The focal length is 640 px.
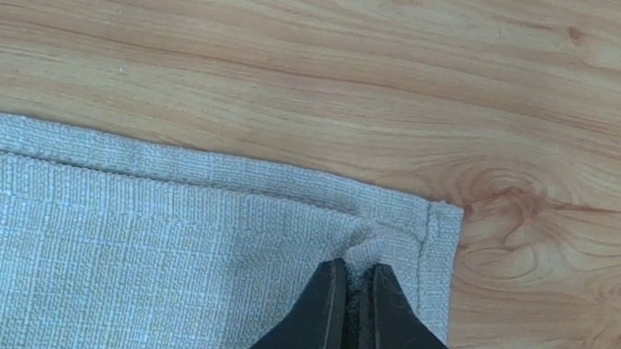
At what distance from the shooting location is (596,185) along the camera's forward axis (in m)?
0.176

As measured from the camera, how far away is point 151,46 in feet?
0.500

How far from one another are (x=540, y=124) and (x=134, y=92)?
107mm

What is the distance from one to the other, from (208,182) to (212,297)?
0.027m

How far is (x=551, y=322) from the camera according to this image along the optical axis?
17.1 centimetres

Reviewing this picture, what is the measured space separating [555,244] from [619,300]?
27mm

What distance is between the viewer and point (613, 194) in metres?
0.176

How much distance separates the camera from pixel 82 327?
0.476 ft

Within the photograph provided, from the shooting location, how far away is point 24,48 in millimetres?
147

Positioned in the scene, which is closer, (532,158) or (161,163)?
(161,163)

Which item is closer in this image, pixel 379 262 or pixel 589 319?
pixel 379 262

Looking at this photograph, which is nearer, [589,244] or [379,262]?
[379,262]

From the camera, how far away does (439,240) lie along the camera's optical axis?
16.3 centimetres

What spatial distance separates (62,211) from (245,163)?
4.3 centimetres

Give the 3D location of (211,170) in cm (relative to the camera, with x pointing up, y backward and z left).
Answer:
(0.1, -15.3, 2.3)

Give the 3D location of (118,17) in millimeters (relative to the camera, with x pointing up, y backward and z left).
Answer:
(36, -151, 44)

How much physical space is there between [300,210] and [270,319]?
27 millimetres

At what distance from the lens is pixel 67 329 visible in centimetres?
14.5

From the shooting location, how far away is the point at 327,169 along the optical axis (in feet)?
0.525

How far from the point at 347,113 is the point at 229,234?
0.042 metres

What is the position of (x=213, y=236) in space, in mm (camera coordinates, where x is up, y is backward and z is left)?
(-15, -152, 23)
